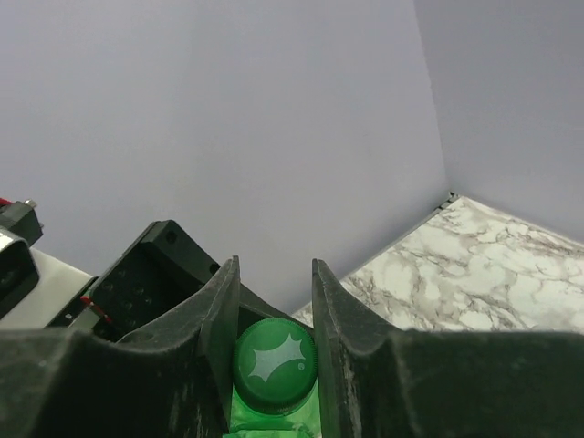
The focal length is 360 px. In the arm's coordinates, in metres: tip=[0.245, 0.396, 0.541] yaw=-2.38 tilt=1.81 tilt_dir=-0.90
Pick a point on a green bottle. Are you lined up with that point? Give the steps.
Green bottle: at (275, 405)
Where the gripper would land if lowered vertically: below the image
Offset right in the image ≈ -0.001 m
Offset up in the image ≈ -0.056 m, ignoring height (the point only appears above the landing spot because of the viewpoint)
Image right, in the arm's axes = (cos(yaw), sin(yaw)) = (cos(-2.38), sin(-2.38)) = (-0.724, -0.690)
Image up, in the arm's axes = (-sin(yaw), cos(yaw)) = (0.690, -0.724)
Move = offset right × image right + offset up × image up = -0.001 × (-0.724, -0.690) + (-0.056) × (0.690, -0.724) = (-0.038, 0.041) m
Goal = tip + move = (0.245, 0.396) + (-0.038, 0.041) = (0.207, 0.437) m
Distance to move = √((-0.038)² + 0.041²) = 0.056 m
Lined up (within 0.02 m)? 0.056 ≥ 0.02, so no
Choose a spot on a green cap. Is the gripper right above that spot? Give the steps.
Green cap: at (275, 356)
Where the gripper would land if lowered vertically: below the image
Offset right in the image ≈ 0.001 m
Offset up in the image ≈ -0.044 m, ignoring height (the point only appears above the landing spot because of the viewpoint)
Image right, in the arm's axes = (cos(yaw), sin(yaw)) = (cos(-2.38), sin(-2.38)) = (-0.724, -0.690)
Image up, in the arm's axes = (-sin(yaw), cos(yaw)) = (0.690, -0.724)
Move = offset right × image right + offset up × image up = 0.001 × (-0.724, -0.690) + (-0.044) × (0.690, -0.724) = (-0.031, 0.031) m
Goal = tip + move = (0.245, 0.396) + (-0.031, 0.031) = (0.214, 0.427) m
Distance to move = √((-0.031)² + 0.031²) = 0.044 m
Lined up (within 0.02 m)? 0.044 ≥ 0.02, so no
